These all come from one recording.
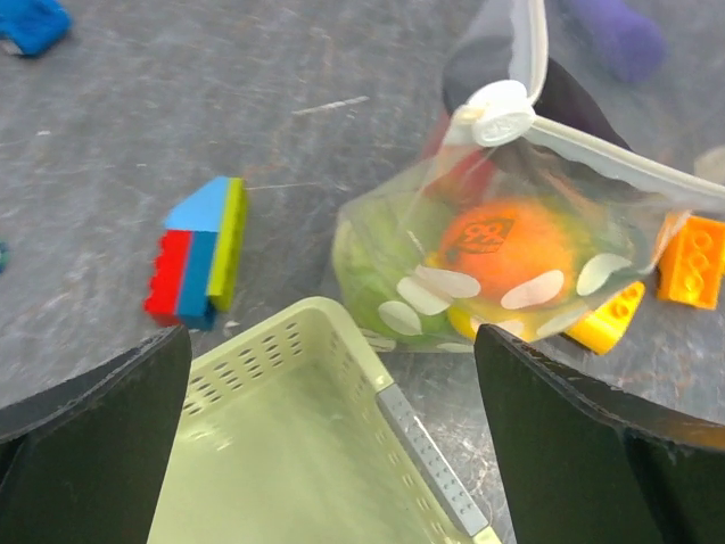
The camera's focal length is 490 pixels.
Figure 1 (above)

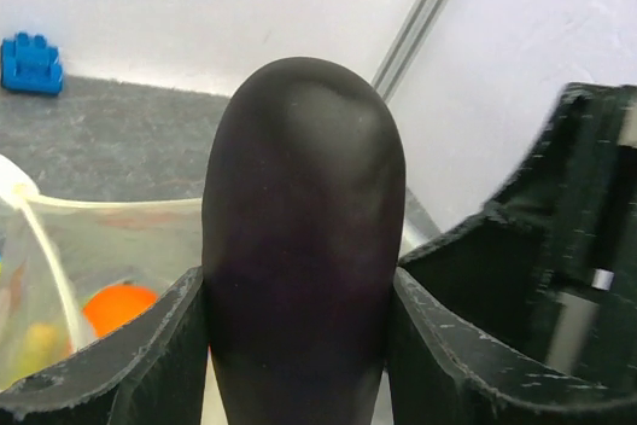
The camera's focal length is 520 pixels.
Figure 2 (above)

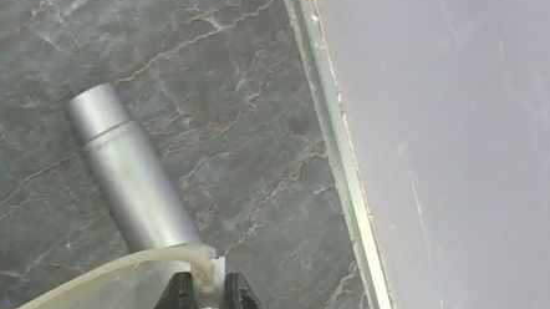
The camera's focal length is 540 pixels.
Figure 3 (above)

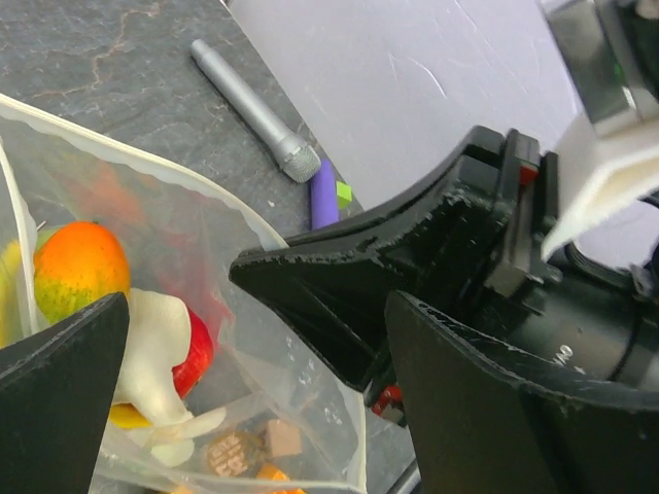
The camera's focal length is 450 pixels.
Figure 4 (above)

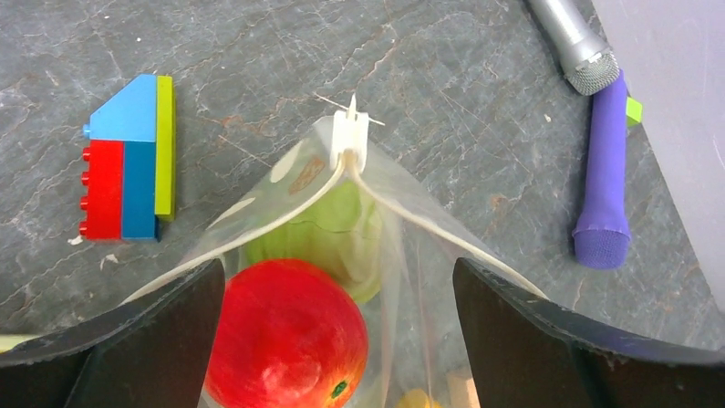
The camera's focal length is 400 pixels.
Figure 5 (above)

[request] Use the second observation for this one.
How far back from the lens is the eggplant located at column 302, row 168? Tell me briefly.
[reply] Depth: 0.106 m.
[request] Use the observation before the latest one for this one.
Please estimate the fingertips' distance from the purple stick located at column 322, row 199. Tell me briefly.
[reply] About 0.420 m from the purple stick located at column 322, row 199.
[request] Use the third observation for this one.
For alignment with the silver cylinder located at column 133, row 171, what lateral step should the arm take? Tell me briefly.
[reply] It's 0.036 m left.
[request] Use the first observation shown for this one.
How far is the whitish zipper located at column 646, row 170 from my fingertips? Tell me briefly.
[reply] 0.108 m in a straight line.
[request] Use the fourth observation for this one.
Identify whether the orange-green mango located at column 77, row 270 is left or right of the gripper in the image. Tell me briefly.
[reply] Looks like left.
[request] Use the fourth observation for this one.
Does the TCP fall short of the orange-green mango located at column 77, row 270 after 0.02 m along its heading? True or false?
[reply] True
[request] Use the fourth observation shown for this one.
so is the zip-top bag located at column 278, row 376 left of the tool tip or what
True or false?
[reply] False
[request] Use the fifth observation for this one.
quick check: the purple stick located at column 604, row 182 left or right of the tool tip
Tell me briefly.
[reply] Confirmed: right.
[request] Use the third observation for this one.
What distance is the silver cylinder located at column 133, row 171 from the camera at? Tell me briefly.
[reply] Roughly 0.243 m from the viewpoint.
